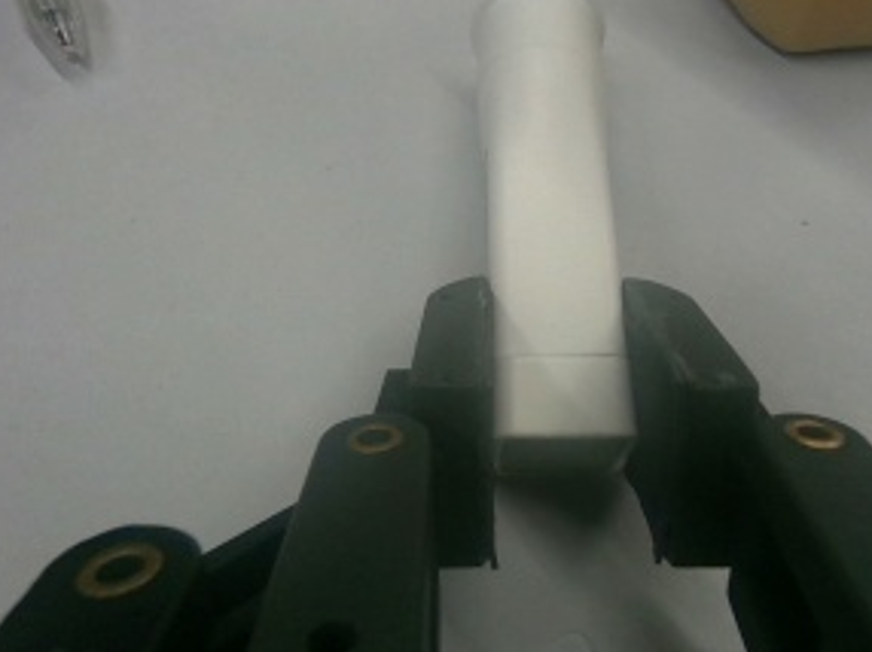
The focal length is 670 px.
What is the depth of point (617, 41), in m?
0.15
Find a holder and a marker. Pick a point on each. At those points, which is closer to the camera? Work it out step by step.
Holder: pixel (852, 7), depth ≈ 13.5 cm
Marker: pixel (550, 190), depth ≈ 9.1 cm
Comparison: 9.1 < 13.5
Closer: marker
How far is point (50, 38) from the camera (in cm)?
13.8
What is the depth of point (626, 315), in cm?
8.4
